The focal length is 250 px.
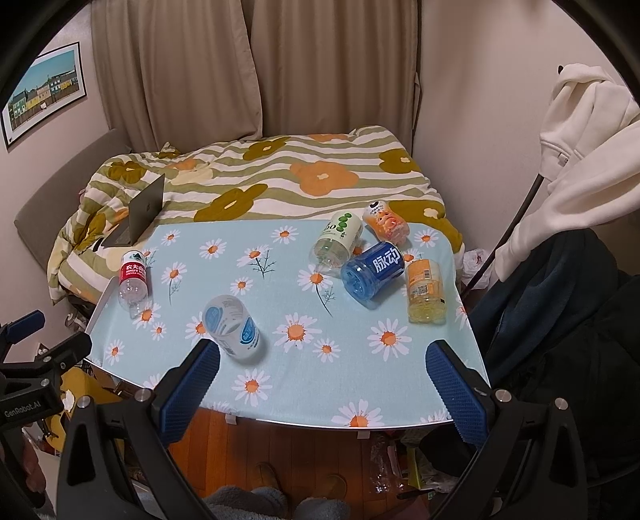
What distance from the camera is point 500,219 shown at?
26.29 inches

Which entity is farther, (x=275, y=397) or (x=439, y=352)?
(x=275, y=397)

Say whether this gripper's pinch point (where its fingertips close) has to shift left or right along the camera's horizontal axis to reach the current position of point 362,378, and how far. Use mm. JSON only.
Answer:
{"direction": "right", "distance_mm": 53}

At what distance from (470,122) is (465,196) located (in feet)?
1.075

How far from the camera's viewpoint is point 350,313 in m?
0.374

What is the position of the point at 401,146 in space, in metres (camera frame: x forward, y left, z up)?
(1.135, -0.422, 0.673)

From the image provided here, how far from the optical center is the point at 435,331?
1.127ft

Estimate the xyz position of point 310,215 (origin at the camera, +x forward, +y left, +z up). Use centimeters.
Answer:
(77.3, 3.5, 18.3)

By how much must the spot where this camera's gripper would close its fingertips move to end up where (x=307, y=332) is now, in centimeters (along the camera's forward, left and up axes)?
(22.5, 2.2, -5.1)

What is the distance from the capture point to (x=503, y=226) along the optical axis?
0.659 meters

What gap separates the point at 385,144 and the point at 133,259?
1.260 metres

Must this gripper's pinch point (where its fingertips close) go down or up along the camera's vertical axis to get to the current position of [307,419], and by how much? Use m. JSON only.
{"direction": "down", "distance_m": 0.147}

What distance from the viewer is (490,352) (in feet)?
1.035

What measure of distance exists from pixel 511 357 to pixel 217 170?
136.1cm

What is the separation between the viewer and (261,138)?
53.40 inches

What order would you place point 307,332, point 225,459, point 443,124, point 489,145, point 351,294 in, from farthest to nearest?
1. point 443,124
2. point 225,459
3. point 489,145
4. point 351,294
5. point 307,332

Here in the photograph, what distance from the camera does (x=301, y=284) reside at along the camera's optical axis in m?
0.412

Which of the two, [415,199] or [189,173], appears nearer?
[415,199]

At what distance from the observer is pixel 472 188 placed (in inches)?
32.38

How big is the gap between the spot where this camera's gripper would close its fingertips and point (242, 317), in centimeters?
19.0

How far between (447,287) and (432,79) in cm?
128.0

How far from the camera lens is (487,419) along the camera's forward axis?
0.185ft

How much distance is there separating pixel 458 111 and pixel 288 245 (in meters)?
0.996

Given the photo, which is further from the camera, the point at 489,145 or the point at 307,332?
the point at 489,145

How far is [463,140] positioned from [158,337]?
1213 mm

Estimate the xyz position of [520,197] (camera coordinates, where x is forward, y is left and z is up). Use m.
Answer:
(0.547, -0.613, 0.234)

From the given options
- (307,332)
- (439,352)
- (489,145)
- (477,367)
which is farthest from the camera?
(489,145)
